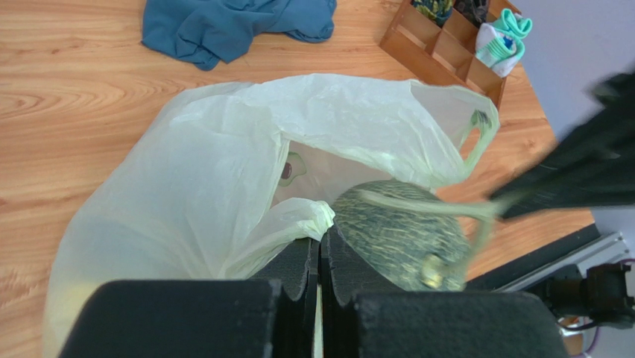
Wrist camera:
**which is deeper the point at (495, 180) or the point at (606, 199)**
the point at (495, 180)

**depth from camera for the point at (576, 259)
A rough figure will do.**
25 inches

**How far off is the point at (477, 68) from whoever took this picture? A rough figure will do.**
26 inches

